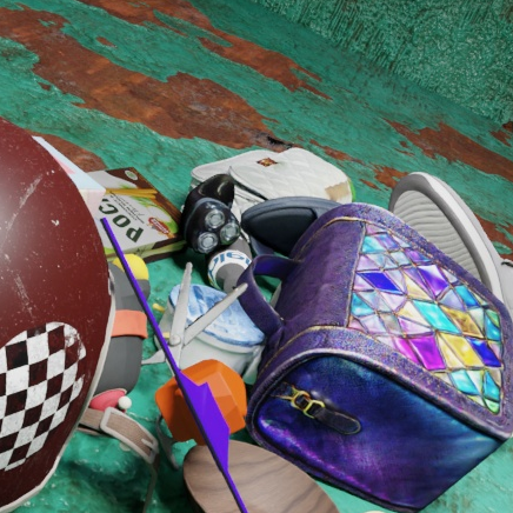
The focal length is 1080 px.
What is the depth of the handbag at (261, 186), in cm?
121.9
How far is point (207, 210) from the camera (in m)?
1.050
